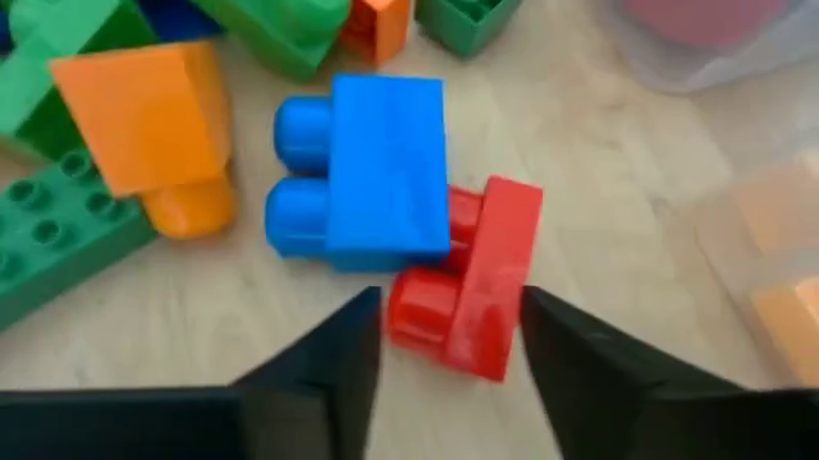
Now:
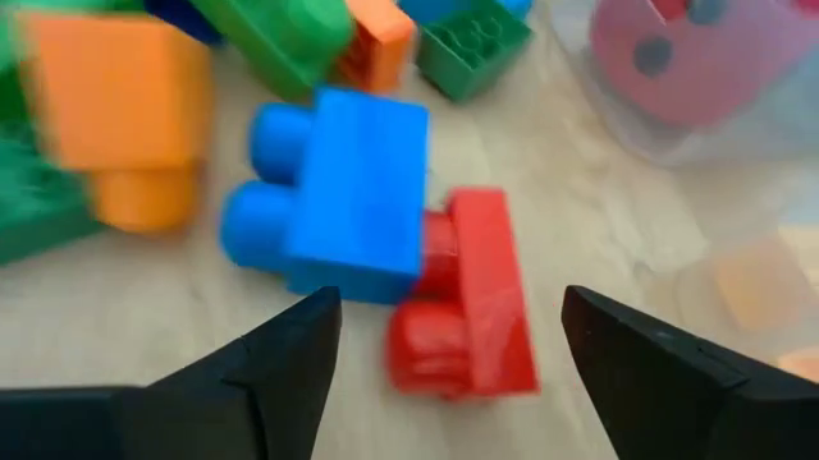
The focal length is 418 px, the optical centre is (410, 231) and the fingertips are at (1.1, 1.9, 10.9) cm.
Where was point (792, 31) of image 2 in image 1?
out of view
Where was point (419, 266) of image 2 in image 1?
[448, 245]
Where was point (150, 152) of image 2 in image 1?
[190, 170]
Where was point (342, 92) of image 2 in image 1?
[355, 77]
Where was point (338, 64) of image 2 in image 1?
[340, 38]
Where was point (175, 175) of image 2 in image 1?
[216, 183]
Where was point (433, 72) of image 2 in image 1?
[437, 29]
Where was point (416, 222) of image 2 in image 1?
[443, 205]
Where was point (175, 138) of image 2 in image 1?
[209, 152]
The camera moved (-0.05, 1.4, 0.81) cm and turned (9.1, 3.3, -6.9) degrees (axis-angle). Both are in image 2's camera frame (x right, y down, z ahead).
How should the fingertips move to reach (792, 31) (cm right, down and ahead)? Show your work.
In image 1: out of view, so can't triangulate
Depth: about 13.1 cm
Right of the camera = (x - centre x) * depth / focal length = (792 - 410) * 13.1 / 418 = 12.0 cm
Down from the camera = (y - centre y) * depth / focal length = (31 - 231) * 13.1 / 418 = -6.3 cm
From the fingertips = (right, down, depth) - fingertips = (12.0, -6.3, 13.1) - (1.1, 1.9, 10.9) = (10.9, -8.2, 2.2) cm
Is that point where the fingertips would close? no
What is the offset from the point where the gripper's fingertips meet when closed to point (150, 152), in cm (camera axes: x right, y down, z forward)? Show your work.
In image 1: (190, 170)
Lens distortion: small
Without the rotation = (190, 170) rotated by (-9.1, -3.3, 6.9) degrees = (167, 208)
Disparity in y = 208 - 152 = 56 px
Pixels from centre = 208 - 231 = -23 px
Depth = (focal length * move down - pixels from centre * move ahead) / disparity = (418 * 1.4 - (-23) * 0.81) / 56 = (585.2 - (-18.63)) / 56 = 603.83 / 56 = 10.8 cm
Right of the camera = (x - centre x) * depth / focal length = (150 - 410) * 10.8 / 418 = -6.7 cm
Down from the camera = (y - centre y) * depth / focal length = (152 - 231) * 10.8 / 418 = -2.0 cm
From the fingertips = (right, down, depth) - fingertips = (-6.7, -2.0, 10.8) - (1.1, 1.9, 10.9) = (-7.8, -3.9, -0.1) cm
Is that point where the fingertips would close? no
